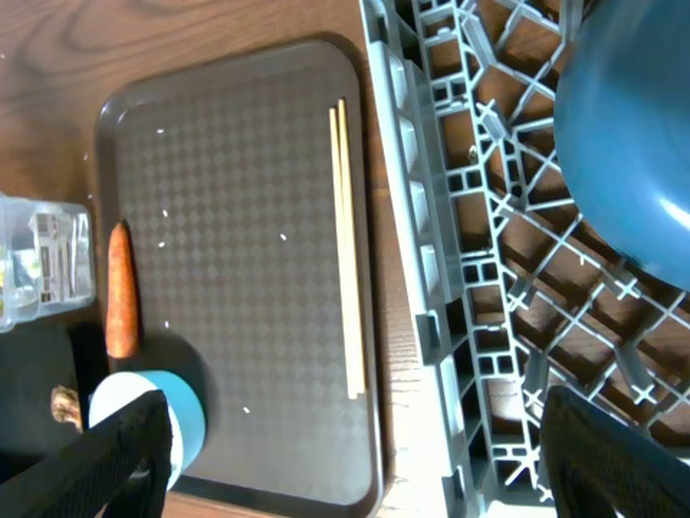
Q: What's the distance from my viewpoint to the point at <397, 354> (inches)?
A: approx. 14.9 inches
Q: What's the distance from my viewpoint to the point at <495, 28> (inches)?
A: approx. 12.7 inches
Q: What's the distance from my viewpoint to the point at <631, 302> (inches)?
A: approx. 11.9 inches
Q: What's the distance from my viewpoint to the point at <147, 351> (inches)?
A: approx. 19.5 inches
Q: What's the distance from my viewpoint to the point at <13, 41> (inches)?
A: approx. 22.0 inches
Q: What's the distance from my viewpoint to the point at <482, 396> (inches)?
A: approx. 13.2 inches
